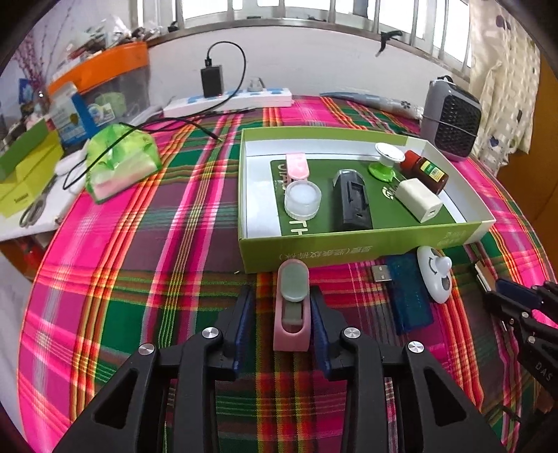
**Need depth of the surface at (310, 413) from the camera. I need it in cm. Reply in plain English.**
The range from the camera to the surface at (310, 413) is 8.5 centimeters.

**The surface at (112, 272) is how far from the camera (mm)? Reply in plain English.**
Relative to the camera, the surface at (112, 272) sits at a depth of 134 millimeters.

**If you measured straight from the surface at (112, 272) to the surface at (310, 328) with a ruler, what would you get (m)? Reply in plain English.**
The surface at (310, 328) lies at a distance from the surface at (112, 272) of about 0.155 meters.

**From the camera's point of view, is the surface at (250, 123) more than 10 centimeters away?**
Yes.

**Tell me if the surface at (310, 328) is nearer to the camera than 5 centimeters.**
No.

